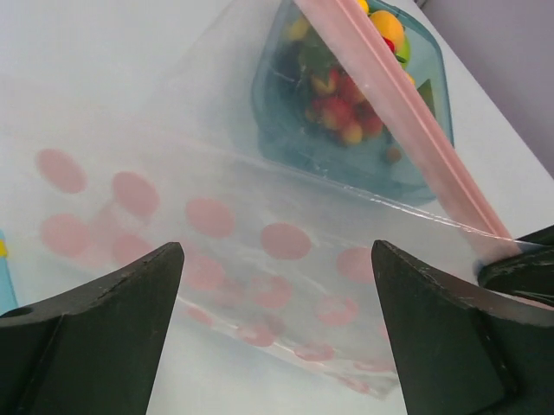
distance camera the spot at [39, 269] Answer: 0.265m
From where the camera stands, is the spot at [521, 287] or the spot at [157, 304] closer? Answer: the spot at [157, 304]
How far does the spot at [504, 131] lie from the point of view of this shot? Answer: 0.593m
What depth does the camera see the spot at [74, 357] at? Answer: 0.072m
